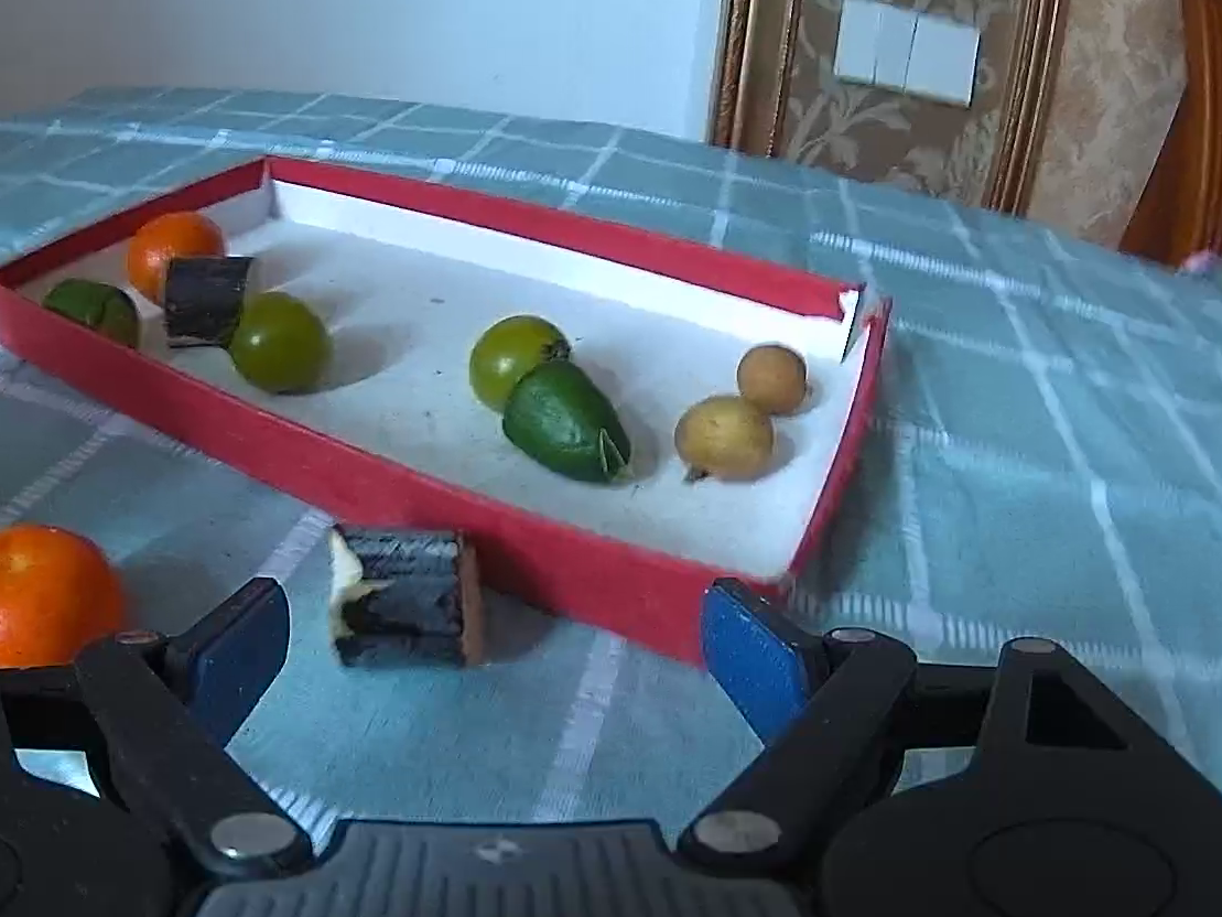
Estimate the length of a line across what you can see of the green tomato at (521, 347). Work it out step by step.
Real span ≈ 3.3 cm
Edge pixels: (472, 390), (550, 323)
Span in the image = √((550 - 472)² + (390 - 323)²) = 103 px
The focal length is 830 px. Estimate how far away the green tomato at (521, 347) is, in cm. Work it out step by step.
Distance from the camera = focal length × real span / span in the image = 830 × 3.3 / 103 = 26.6 cm
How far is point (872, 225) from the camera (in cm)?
49.5
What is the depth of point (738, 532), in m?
0.233
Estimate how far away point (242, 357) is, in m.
0.267
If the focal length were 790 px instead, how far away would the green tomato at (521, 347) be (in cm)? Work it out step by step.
Distance from the camera = focal length × real span / span in the image = 790 × 3.3 / 103 = 25.3 cm
